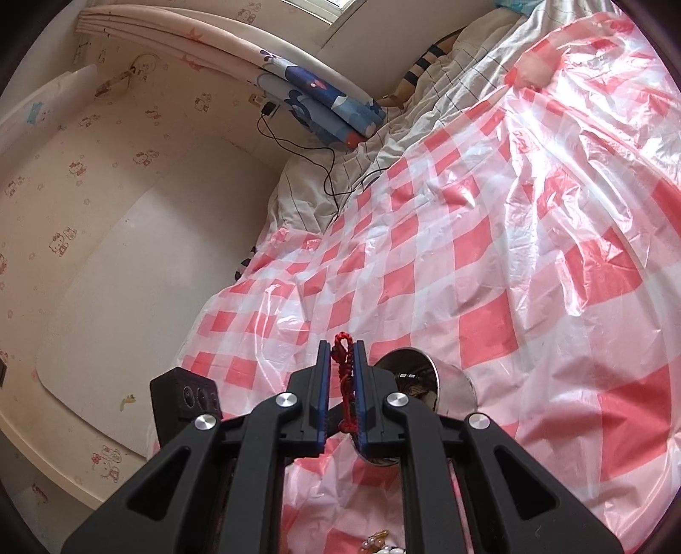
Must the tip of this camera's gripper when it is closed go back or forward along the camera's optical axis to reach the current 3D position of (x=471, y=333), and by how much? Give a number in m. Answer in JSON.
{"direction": "forward", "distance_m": 0.075}

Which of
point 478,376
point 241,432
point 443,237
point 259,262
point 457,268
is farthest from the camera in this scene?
point 259,262

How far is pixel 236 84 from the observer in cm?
86.7

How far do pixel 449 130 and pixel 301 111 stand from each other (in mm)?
544

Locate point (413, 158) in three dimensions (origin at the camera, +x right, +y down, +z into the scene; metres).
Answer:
(0.153, -0.270, 0.496)

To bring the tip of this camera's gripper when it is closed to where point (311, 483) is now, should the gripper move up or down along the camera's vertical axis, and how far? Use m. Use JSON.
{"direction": "down", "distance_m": 0.196}

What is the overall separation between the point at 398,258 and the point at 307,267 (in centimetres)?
33.5

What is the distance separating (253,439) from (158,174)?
1.190 meters

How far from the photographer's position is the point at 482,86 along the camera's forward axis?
0.385 metres

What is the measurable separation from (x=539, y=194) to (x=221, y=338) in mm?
586

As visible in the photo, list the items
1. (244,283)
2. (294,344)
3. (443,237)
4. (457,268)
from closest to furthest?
(457,268) < (443,237) < (294,344) < (244,283)

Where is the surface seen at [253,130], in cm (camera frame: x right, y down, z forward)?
(-42.9, -74.9, 104.8)

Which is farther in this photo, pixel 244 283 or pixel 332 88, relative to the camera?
pixel 332 88

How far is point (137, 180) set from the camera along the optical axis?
760 millimetres

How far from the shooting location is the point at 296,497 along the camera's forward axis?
231mm

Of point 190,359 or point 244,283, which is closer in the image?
point 190,359

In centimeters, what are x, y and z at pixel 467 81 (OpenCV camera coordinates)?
(29.2, -47.7, 41.7)

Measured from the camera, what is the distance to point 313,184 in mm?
808

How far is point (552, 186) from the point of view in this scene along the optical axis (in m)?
0.180

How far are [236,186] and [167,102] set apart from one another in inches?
28.40

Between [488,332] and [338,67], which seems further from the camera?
[338,67]

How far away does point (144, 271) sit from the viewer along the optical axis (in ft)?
2.282

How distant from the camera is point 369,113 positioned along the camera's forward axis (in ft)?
2.456

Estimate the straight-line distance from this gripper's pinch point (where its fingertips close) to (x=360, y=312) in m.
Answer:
0.235

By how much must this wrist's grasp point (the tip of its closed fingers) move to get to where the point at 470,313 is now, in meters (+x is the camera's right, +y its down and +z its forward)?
(0.115, -0.012, 0.086)

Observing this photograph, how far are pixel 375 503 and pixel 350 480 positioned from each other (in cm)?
4.7

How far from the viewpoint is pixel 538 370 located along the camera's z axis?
0.128 metres
